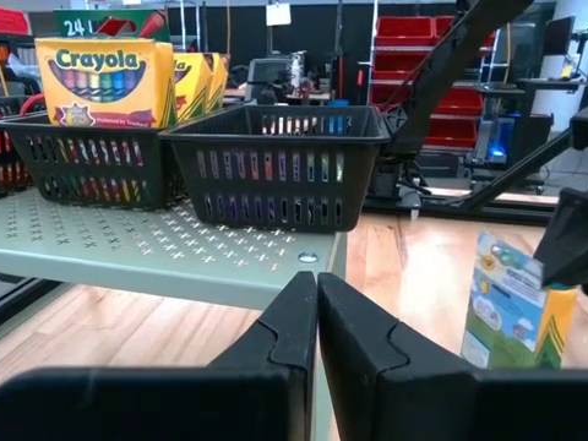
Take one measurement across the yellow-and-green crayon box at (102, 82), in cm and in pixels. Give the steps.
Actual size: about 7.6 cm
Edges: (43, 82), (173, 82)
Size in pixels = 173 - 43 = 130 px
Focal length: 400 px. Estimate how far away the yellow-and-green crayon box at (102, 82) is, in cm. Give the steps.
Distance from the camera = focal length * actual size / size in pixels = 400 * 7.6 / 130 = 23.4 cm
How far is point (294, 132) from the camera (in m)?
0.330
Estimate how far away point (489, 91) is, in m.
3.378
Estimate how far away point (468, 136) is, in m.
3.639
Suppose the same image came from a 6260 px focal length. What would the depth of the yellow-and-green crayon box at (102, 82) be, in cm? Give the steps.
Distance from the camera = focal length * actual size / size in pixels = 6260 * 7.6 / 130 = 366.0 cm
